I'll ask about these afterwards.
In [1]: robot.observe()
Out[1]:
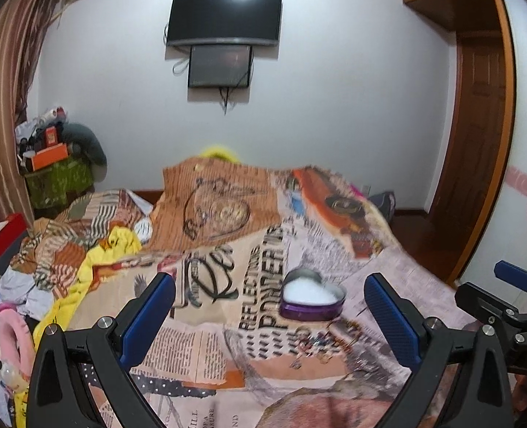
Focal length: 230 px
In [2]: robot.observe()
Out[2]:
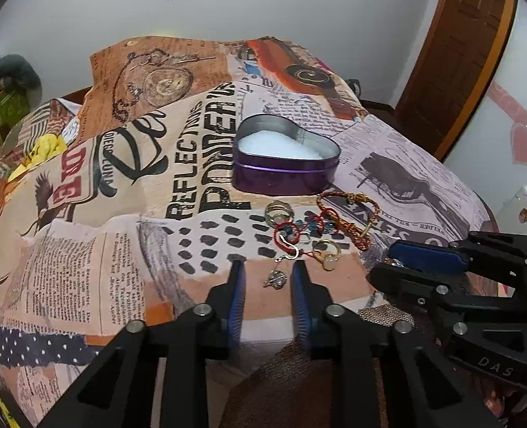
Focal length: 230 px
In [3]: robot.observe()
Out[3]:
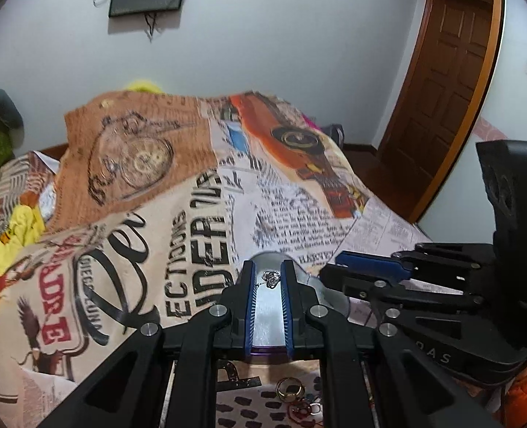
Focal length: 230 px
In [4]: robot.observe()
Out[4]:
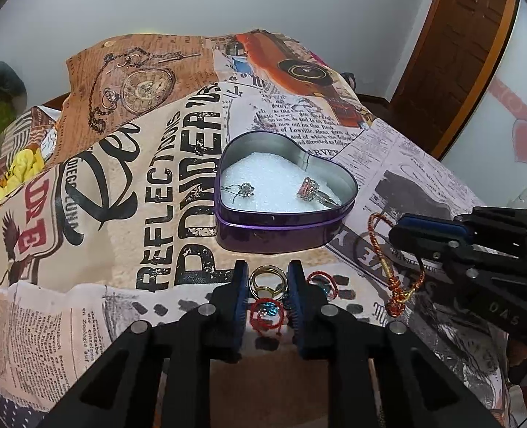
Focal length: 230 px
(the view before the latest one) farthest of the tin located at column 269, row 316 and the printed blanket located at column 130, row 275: The printed blanket.
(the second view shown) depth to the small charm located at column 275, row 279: 12.7 centimeters.
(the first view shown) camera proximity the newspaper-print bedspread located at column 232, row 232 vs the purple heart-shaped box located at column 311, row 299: The purple heart-shaped box.
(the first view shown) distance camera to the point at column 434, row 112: 147.8 centimeters.
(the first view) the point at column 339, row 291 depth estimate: 31.7 centimeters.
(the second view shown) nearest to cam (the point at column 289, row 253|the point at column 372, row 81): The point at column 289, row 253.
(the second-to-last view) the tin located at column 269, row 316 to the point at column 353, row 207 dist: 23.8 centimeters.
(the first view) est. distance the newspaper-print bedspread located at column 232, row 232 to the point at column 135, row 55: 144.4 centimeters.
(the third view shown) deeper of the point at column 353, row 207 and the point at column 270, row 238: The point at column 353, row 207.
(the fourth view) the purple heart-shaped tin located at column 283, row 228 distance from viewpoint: 12.4 centimeters.
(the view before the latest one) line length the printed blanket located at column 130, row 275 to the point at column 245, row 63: 136.6 centimeters.
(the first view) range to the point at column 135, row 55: 107.2 centimeters.
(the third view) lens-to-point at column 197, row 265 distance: 21.7 centimeters.
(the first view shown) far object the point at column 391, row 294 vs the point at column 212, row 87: The point at column 212, row 87.
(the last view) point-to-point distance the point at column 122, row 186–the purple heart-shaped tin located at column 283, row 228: 16.0 centimeters.
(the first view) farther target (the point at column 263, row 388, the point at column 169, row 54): The point at column 169, row 54.
